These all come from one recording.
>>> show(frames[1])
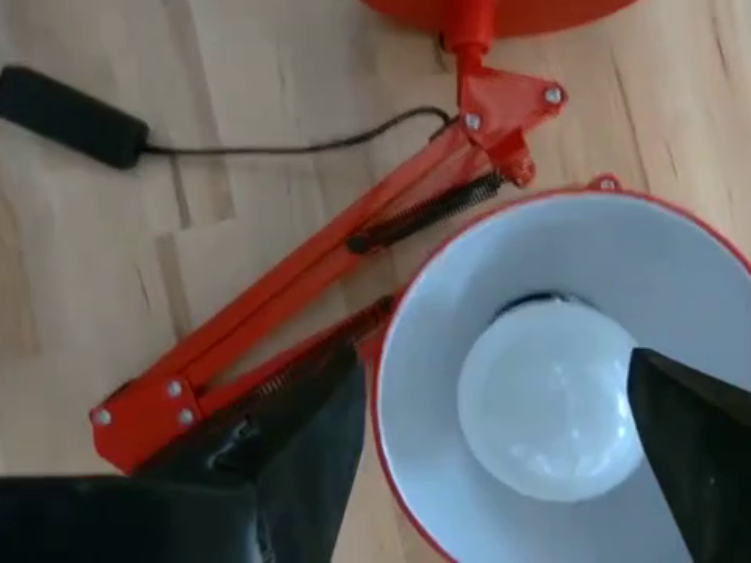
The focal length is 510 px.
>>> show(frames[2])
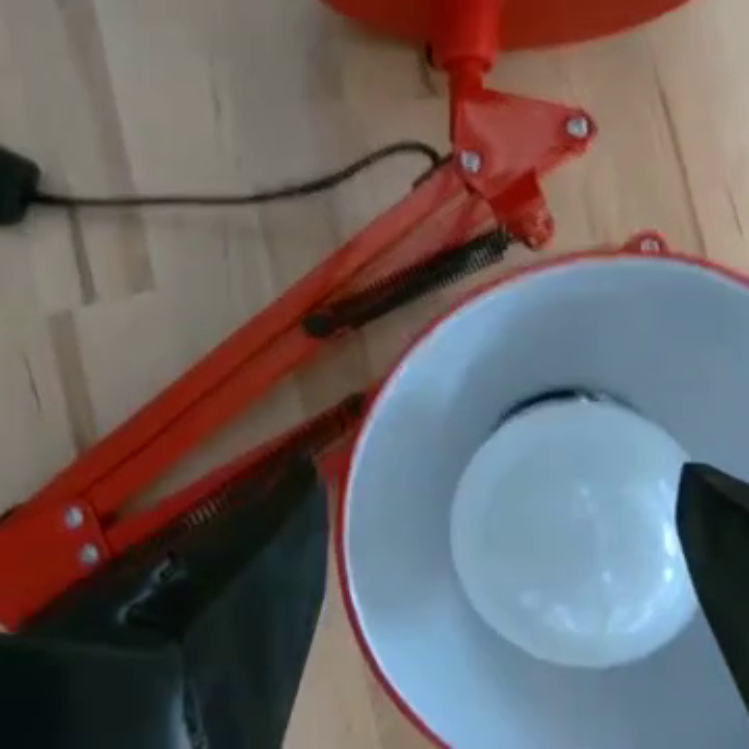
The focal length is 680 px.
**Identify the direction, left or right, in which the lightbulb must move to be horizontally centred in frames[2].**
left

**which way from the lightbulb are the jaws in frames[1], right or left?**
left

